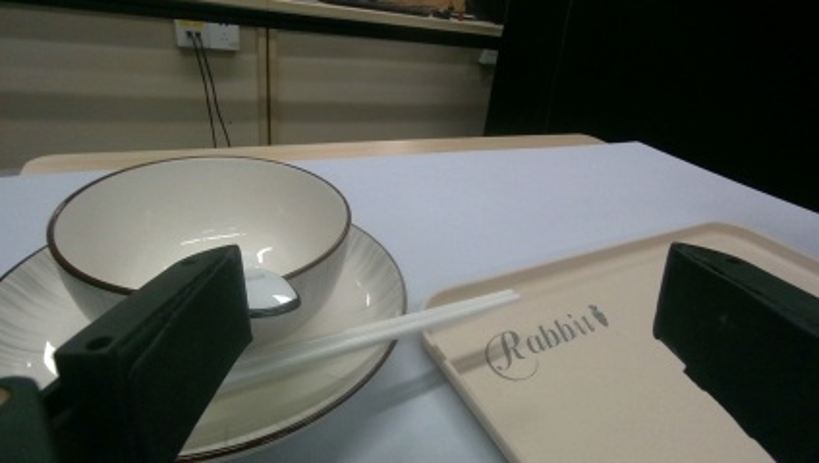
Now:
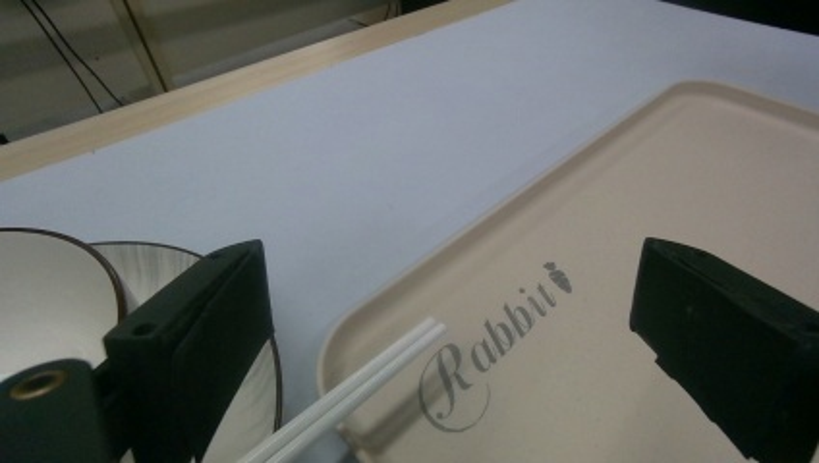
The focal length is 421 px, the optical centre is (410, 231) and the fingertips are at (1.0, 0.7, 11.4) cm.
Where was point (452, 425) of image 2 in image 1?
[508, 375]
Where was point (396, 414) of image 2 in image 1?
[468, 358]
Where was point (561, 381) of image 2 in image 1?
[592, 374]
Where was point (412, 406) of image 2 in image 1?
[480, 357]
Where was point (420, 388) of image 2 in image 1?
[486, 349]
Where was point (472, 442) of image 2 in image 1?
[522, 388]
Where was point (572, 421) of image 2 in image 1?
[598, 398]
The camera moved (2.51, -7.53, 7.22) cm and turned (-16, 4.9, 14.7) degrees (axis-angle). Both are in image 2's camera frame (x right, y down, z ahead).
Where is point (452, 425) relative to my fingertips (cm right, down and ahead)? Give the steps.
Same point in image 1: (508, 375)
Lens distortion: small
With the camera's turn undone = (508, 375) rotated by (16, -4.9, -14.7) degrees = (484, 229)
Parallax in y = 229 - 425 = -196 px
Pixels from centre = 229 - 231 = -2 px
Depth = (focal length · move down - pixels from centre · move ahead) / parallax = (421 · (-7.53) - (-2) · 7.22) / (-196) = (-3170.13 - (-14.44)) / (-196) = -3155.69 / (-196) = 16.1 cm
Right of the camera = (x - centre x) · depth / focal length = (452 - 410) · 16.1 / 421 = 1.6 cm
Down from the camera = (y - centre y) · depth / focal length = (425 - 231) · 16.1 / 421 = 7.4 cm
From the fingertips = (right, down, depth) - fingertips = (1.6, 7.4, 16.1) - (1.0, 0.7, 11.4) = (0.6, 6.7, 4.7) cm
Would the fingertips close on that exact spot? no
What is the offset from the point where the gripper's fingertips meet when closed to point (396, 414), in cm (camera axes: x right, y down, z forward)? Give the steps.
Same point in image 1: (468, 358)
Lens distortion: small
With the camera's turn undone = (468, 358) rotated by (16, -4.9, -14.7) degrees = (444, 224)
Parallax in y = 224 - 414 = -190 px
Pixels from centre = 224 - 231 = -7 px
Depth = (focal length · move down - pixels from centre · move ahead) / parallax = (421 · (-7.53) - (-7) · 7.22) / (-190) = (-3170.13 - (-50.54)) / (-190) = -3119.59 / (-190) = 16.4 cm
Right of the camera = (x - centre x) · depth / focal length = (396 - 410) · 16.4 / 421 = -0.5 cm
Down from the camera = (y - centre y) · depth / focal length = (414 - 231) · 16.4 / 421 = 7.1 cm
From the fingertips = (right, down, depth) - fingertips = (-0.5, 7.1, 16.4) - (1.0, 0.7, 11.4) = (-1.5, 6.4, 5.0) cm
Would the fingertips close on that exact spot? no
